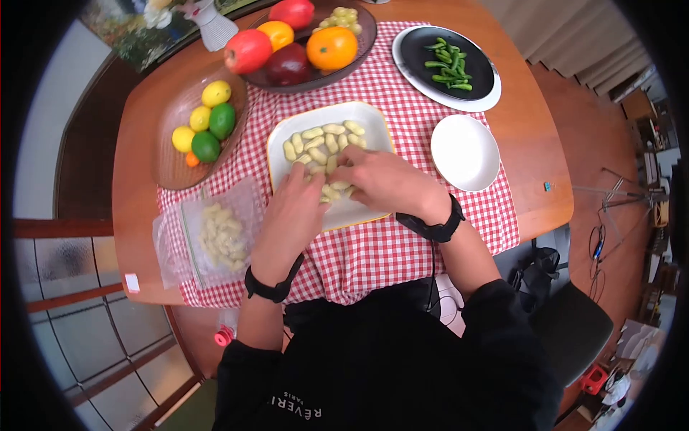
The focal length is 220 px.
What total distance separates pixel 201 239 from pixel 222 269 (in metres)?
0.072

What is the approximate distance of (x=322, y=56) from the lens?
9.51 inches

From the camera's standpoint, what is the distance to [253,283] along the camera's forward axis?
245 mm

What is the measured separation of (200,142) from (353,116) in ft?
0.963

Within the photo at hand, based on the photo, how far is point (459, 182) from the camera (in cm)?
33.9

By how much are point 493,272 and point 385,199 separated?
0.758 feet

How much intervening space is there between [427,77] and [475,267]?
0.356 metres

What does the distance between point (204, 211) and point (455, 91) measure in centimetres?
53.5

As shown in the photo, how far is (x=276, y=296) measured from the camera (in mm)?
258

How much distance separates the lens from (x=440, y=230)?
10.47 inches

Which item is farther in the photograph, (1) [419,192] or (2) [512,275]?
(2) [512,275]

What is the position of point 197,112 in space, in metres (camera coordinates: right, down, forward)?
(-0.301, -0.199, 0.316)

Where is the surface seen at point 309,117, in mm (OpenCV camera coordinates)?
(-73, -164, 344)

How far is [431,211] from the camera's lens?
10.00 inches

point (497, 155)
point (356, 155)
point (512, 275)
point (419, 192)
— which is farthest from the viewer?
point (512, 275)

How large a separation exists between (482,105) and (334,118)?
0.996ft

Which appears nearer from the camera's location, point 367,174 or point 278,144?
point 367,174

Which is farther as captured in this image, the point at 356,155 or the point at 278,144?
the point at 278,144

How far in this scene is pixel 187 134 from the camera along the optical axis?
12.85 inches

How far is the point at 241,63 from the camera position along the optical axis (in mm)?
233

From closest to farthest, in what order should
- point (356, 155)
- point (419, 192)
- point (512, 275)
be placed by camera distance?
point (419, 192)
point (356, 155)
point (512, 275)

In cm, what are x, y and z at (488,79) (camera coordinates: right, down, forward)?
(29.0, -28.9, 33.6)

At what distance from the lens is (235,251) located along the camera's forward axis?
0.340 metres
